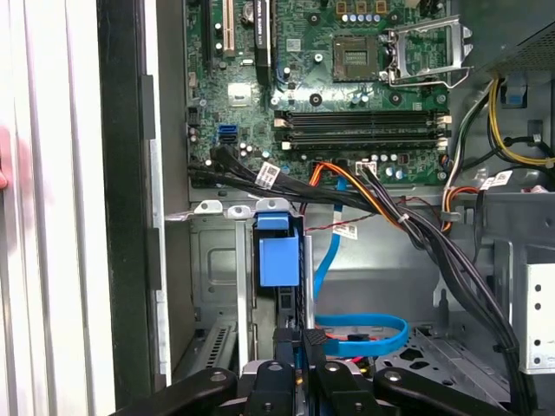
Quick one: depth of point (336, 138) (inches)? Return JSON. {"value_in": 12.3}
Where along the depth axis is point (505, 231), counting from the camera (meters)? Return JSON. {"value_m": 0.250}
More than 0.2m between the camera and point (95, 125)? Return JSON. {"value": true}
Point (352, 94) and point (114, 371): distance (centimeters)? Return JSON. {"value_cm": 28.9}
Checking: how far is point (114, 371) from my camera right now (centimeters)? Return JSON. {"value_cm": 17.1}
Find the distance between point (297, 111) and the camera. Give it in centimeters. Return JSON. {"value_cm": 32.3}
